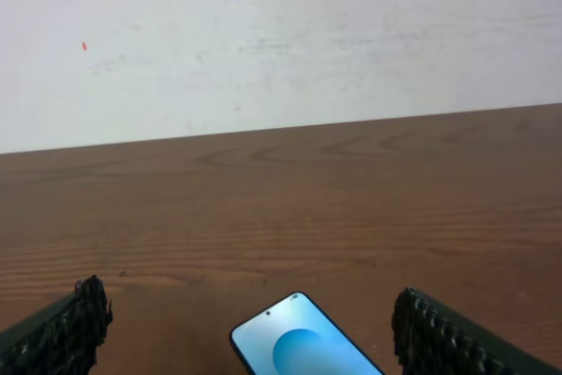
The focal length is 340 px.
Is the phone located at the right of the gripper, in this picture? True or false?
true
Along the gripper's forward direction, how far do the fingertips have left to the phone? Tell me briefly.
105 millimeters or so.
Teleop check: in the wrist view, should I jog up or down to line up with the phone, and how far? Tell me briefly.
Target offset 142 millimeters down.
